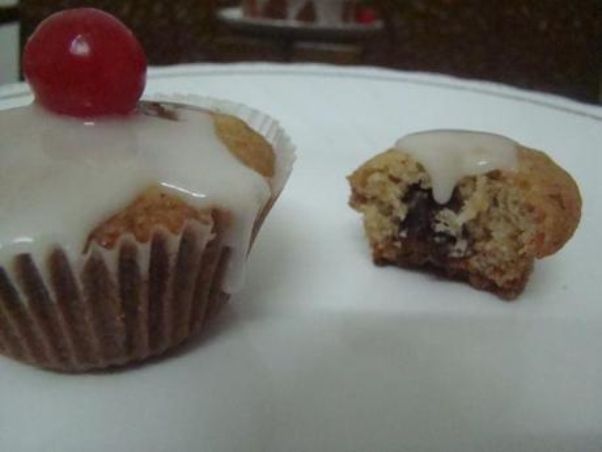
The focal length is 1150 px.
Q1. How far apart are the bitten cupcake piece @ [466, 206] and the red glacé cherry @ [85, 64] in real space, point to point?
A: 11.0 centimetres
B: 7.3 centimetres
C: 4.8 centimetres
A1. B

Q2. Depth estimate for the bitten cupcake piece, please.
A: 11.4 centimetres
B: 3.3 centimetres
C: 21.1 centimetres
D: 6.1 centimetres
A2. C

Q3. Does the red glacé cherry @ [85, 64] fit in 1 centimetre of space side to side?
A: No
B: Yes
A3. A

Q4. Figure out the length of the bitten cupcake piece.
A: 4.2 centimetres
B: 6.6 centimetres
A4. A

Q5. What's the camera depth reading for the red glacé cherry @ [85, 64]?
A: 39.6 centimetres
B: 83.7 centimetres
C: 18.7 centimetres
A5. C

